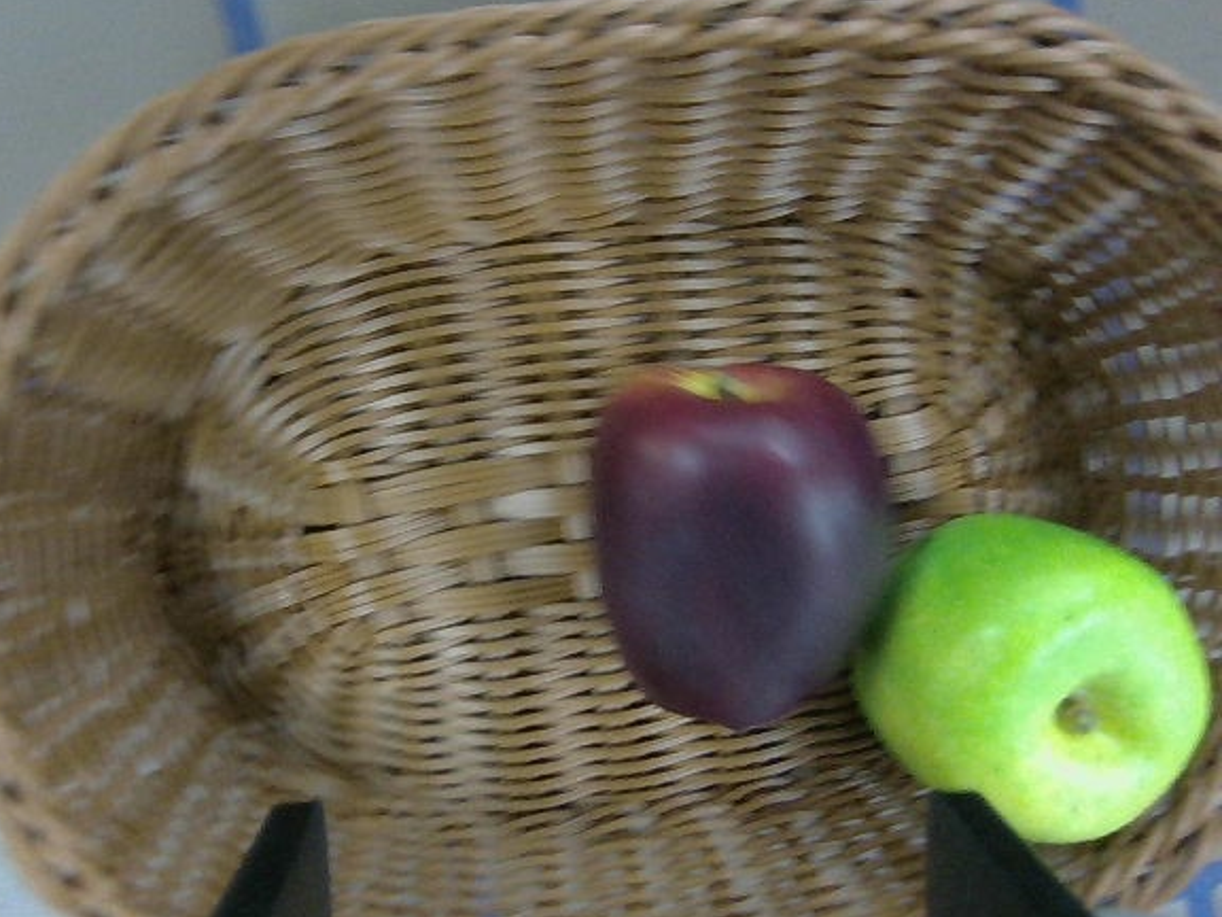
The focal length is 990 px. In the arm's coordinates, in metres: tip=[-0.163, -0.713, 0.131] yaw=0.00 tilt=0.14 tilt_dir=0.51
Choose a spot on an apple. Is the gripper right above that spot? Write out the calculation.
Apple: at (777, 516)
Going straight down, the gripper lands at: (539, 651)
Offset right in the picture ≈ 0.050 m
Offset up in the picture ≈ 0.042 m
Picture right, in the arm's axes = (cos(yaw), sin(yaw)) = (cos(0.00), sin(0.00)) = (1.000, 0.000)
Picture up, in the arm's axes = (-sin(yaw), cos(yaw)) = (0.000, 1.000)
Move = offset right * picture right + offset up * picture up = 0.050 * (1.000, 0.000) + 0.042 * (0.000, 1.000) = (0.050, 0.042) m
Goal = tip + move = (-0.163, -0.713) + (0.050, 0.042) = (-0.113, -0.671) m
Length of the move = sqrt(0.050^2 + 0.042^2) = 0.065 m
Lined up (within 0.02 m)? 0.065 >= 0.02, so no
